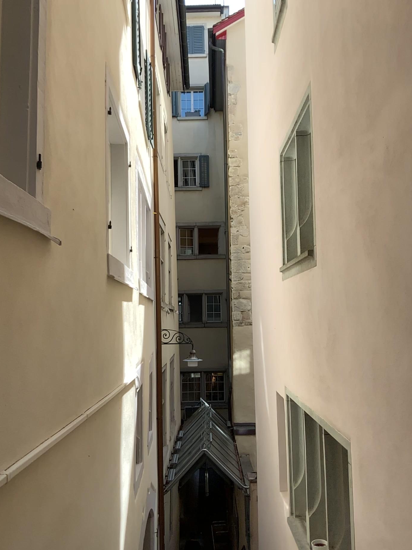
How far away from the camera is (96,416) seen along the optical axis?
3.18 meters

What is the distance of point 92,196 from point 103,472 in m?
1.94

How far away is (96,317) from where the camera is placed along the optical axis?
3258 mm

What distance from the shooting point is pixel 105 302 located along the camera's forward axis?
366cm

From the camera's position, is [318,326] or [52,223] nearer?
[52,223]

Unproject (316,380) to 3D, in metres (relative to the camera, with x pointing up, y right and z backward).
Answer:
(-0.82, 0.86, -3.70)

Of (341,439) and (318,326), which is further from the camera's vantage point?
(318,326)

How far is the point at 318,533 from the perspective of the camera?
3.78m

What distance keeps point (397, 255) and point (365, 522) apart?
149cm

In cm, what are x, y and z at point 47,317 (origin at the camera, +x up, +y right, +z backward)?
(-20, -74, -223)

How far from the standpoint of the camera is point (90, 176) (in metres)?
3.04

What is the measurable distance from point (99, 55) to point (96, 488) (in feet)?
9.90

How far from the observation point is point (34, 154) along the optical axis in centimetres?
215

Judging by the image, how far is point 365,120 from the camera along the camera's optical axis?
250 centimetres

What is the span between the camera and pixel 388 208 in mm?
2256

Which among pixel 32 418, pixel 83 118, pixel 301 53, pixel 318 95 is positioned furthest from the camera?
pixel 301 53

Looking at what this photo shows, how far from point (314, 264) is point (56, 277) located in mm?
2121

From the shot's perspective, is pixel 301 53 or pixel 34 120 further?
pixel 301 53

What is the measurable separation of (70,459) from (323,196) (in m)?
2.36

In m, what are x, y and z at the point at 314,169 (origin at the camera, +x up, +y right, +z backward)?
(0.81, 0.84, -3.68)

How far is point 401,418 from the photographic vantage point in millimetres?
2115

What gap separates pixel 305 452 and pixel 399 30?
127 inches

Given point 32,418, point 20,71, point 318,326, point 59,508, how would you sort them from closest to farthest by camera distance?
point 32,418, point 20,71, point 59,508, point 318,326
